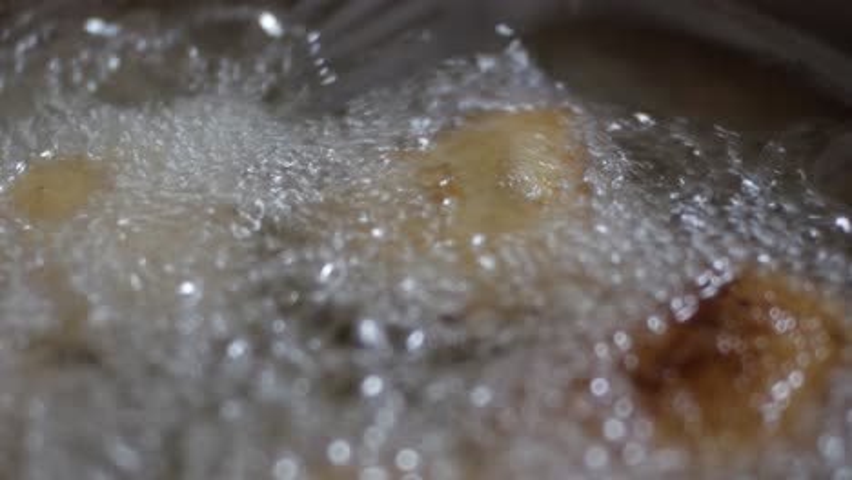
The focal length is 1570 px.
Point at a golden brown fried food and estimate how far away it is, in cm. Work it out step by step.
Location: (738, 364)
Opposite edges: (649, 411), (838, 310)
Size in pixels = √((838 - 649)² + (411 - 310)²) = 214 px
Physical size ≈ 4.0 cm
Depth = focal length · physical size / size in pixels = 1570 · 4.0 / 214 = 29.3 cm
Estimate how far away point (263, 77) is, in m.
0.38
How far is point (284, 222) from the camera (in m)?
0.32
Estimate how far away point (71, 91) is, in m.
0.37
